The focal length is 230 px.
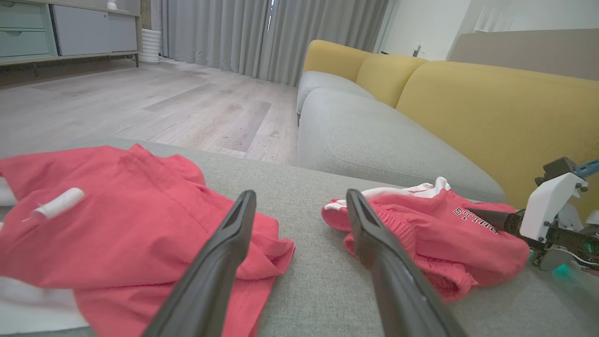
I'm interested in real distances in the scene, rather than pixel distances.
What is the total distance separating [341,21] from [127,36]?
2457mm

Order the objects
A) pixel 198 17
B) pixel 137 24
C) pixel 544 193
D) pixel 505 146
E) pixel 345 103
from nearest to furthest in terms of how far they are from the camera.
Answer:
pixel 544 193 → pixel 505 146 → pixel 345 103 → pixel 137 24 → pixel 198 17

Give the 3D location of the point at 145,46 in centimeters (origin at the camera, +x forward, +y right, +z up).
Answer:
(239.5, -165.4, 143.1)

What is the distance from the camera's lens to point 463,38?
143.7cm

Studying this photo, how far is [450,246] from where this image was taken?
17.9cm

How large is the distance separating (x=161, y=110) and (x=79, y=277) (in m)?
1.596

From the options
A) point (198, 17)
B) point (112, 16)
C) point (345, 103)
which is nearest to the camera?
point (345, 103)

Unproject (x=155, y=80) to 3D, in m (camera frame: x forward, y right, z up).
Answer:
(1.996, -1.276, 0.871)

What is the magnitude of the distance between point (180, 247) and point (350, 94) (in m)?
1.351

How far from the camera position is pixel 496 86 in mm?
795

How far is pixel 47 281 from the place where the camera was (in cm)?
12.0

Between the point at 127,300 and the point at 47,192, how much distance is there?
4.57 inches

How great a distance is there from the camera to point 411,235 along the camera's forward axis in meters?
0.178

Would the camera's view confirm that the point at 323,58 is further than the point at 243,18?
No

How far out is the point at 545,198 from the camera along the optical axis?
0.783 feet

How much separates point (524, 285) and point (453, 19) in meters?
1.962

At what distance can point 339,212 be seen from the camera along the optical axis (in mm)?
223

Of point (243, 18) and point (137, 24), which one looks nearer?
point (137, 24)

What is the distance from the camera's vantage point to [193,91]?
196.4cm

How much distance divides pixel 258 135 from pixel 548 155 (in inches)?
49.99

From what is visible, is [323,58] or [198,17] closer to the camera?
[323,58]

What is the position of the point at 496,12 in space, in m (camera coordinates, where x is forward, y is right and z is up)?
(1.364, 1.246, 1.054)

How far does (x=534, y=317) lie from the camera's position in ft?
0.650
